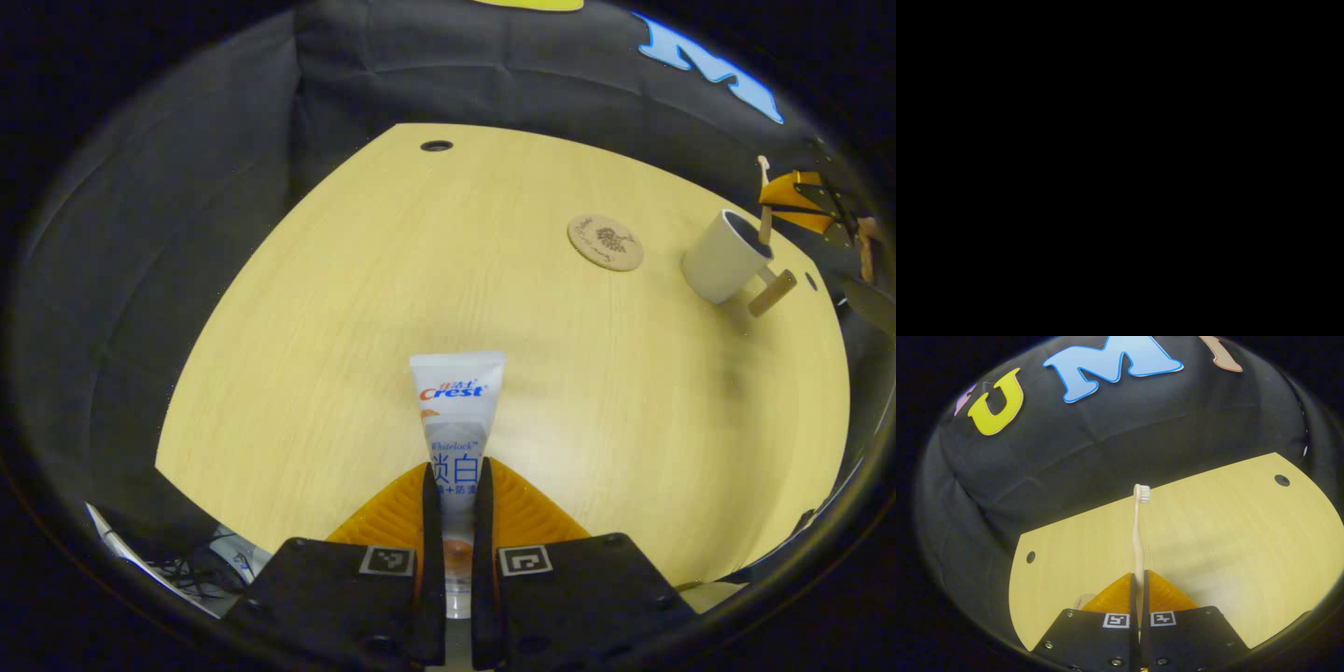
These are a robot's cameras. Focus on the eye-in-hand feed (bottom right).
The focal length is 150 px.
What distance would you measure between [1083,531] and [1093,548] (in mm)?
79

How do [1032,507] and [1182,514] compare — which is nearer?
[1182,514]

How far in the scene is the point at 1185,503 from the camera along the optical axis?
0.35 metres

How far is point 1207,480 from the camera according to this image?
1.227ft

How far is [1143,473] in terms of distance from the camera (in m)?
0.49

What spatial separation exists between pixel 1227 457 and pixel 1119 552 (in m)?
0.53

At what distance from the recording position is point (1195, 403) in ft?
0.98

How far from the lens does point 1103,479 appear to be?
0.52m

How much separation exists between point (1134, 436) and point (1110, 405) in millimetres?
132

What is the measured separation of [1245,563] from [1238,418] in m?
0.51

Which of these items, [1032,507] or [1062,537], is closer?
[1062,537]

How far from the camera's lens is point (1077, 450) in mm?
435

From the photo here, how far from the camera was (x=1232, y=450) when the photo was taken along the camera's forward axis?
0.40 metres

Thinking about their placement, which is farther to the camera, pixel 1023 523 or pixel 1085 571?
pixel 1023 523

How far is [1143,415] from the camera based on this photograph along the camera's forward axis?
0.35 meters

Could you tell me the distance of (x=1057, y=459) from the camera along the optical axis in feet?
1.48

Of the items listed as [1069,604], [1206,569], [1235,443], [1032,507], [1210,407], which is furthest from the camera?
[1032,507]

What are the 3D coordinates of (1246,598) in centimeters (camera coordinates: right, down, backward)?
(21.2, 19.0, -13.6)

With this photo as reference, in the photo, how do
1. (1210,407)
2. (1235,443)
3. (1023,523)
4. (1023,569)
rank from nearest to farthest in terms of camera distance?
(1210,407)
(1235,443)
(1023,569)
(1023,523)

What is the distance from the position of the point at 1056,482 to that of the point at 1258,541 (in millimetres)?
633

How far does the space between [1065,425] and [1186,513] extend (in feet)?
1.45

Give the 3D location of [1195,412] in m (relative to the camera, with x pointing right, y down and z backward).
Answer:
(0.209, -0.310, -0.325)

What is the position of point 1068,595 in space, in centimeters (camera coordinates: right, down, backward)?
(-13.7, 25.5, -29.4)
